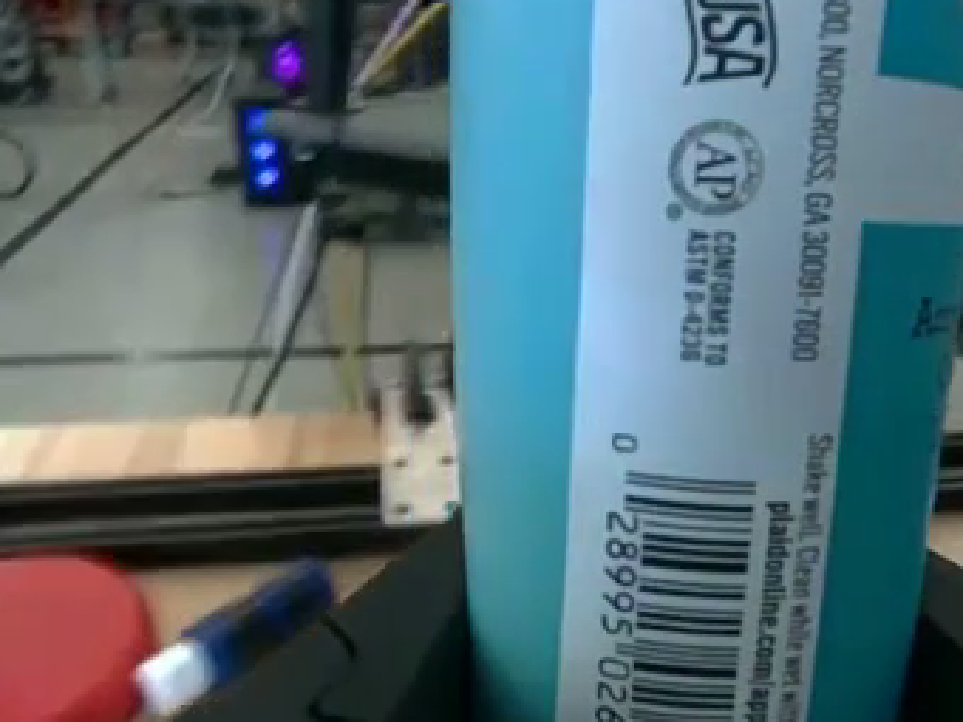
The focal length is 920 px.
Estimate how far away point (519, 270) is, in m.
0.069
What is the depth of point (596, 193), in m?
0.065
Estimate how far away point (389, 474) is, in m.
0.582
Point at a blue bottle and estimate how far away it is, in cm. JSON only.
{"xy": [732, 21], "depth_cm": 6.1}
